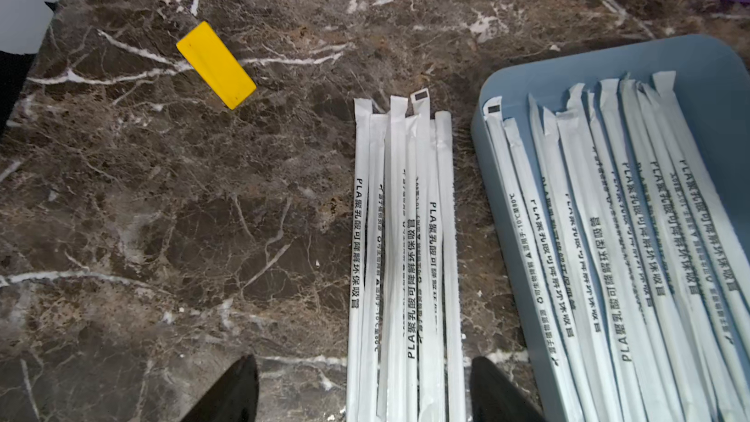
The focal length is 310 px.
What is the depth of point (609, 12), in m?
0.272
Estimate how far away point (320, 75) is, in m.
0.267
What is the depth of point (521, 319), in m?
0.212
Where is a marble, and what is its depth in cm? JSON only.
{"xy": [151, 254], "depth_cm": 23.7}
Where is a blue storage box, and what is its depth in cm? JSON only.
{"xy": [704, 74], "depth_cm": 22.6}
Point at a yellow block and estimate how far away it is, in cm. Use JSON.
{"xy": [203, 49], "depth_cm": 23.8}
